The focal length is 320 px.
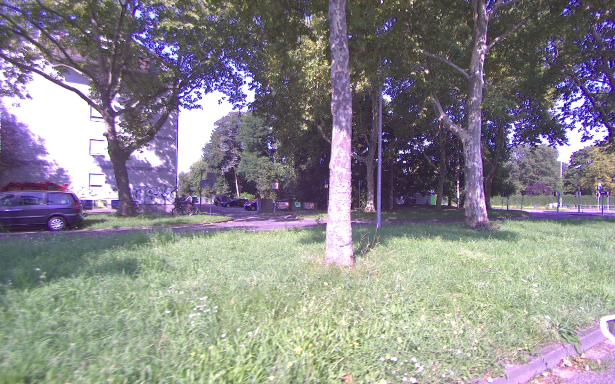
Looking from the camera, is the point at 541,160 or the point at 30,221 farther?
the point at 541,160

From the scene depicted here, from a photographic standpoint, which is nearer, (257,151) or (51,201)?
(51,201)

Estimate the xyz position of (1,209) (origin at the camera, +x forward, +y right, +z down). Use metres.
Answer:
(13.18, -12.87, 0.60)

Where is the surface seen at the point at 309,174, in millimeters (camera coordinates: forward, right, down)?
(35376, -56, -2101)

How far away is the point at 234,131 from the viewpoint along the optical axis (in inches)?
2589

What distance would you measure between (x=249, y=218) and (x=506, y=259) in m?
17.8

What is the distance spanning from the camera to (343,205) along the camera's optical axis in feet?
16.1

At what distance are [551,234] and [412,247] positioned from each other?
14.8ft

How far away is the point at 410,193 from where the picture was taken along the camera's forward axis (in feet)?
170

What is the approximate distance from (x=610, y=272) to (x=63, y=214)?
18.4 m

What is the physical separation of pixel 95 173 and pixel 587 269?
3098 cm

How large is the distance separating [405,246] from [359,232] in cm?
233

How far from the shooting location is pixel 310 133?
35.1 metres

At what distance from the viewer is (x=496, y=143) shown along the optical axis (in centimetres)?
3914

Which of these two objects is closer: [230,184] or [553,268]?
[553,268]

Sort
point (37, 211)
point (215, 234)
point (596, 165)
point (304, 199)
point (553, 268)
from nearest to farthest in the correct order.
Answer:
point (553, 268) < point (215, 234) < point (37, 211) < point (304, 199) < point (596, 165)

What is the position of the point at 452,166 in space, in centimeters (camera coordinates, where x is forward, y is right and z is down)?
(4673, 2108, -401)

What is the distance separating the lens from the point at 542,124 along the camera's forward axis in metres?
34.0

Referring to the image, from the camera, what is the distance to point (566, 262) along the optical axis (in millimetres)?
5105

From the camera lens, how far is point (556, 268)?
5066 millimetres

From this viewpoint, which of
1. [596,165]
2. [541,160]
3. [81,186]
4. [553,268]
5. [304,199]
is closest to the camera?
[553,268]

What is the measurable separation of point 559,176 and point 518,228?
87.4 m

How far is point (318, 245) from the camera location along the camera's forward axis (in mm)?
6839
